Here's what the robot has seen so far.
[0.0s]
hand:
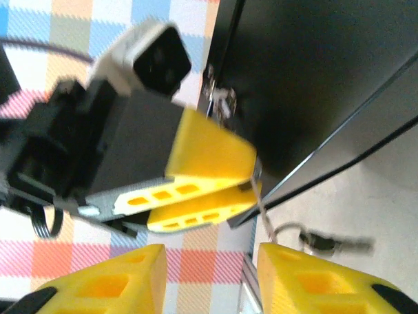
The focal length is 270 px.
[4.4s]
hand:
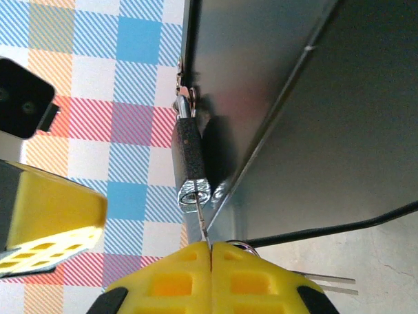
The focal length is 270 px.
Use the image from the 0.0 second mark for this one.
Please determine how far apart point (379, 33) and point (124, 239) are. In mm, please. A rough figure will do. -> 678
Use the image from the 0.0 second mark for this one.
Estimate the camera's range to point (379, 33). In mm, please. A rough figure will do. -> 76
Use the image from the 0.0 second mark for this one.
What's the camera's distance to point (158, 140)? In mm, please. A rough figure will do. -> 111
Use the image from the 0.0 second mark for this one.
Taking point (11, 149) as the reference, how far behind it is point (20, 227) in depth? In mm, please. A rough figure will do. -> 515
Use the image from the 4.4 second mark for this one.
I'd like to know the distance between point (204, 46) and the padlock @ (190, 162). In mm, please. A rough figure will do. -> 54
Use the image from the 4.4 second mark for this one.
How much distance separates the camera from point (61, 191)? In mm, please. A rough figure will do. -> 124
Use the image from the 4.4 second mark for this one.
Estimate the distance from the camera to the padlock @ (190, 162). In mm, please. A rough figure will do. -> 115
